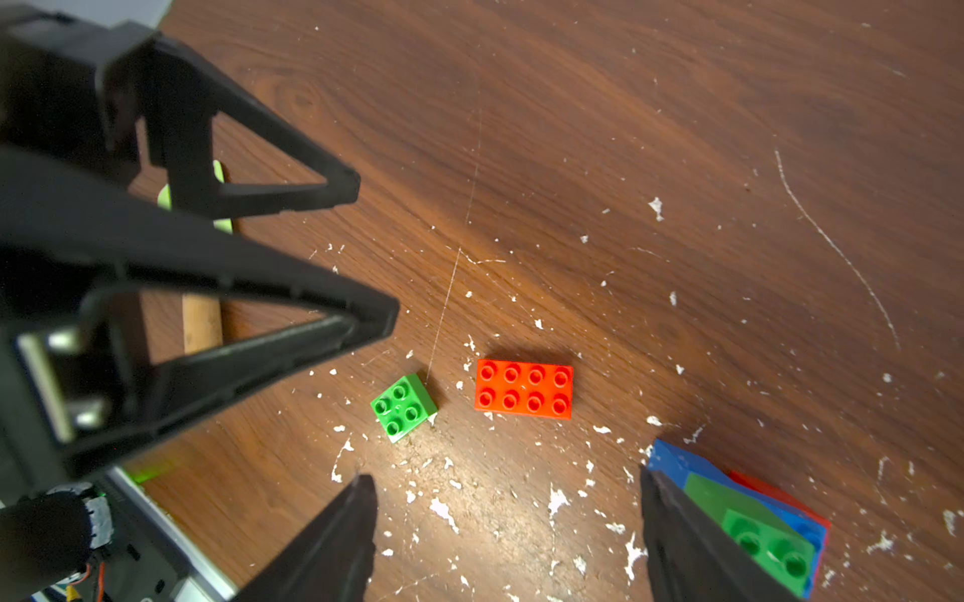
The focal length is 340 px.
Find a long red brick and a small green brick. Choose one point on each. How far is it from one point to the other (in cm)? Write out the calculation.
Long red brick: at (523, 389), depth ~ 22.2 cm
Small green brick: at (403, 407), depth ~ 23.3 cm
Offset in the image plane ~ 8.3 cm
Depth offset = 23.3 - 22.2 = 1.1 cm
Total distance = sqrt(offset in the image plane**2 + depth offset**2) = sqrt(8.3**2 + 1.1**2) = 8.4 cm
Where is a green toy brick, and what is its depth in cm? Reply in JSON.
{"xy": [757, 527], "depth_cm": 12.6}
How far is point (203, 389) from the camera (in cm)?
8.7
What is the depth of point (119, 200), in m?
0.06
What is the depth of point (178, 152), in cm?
13.7
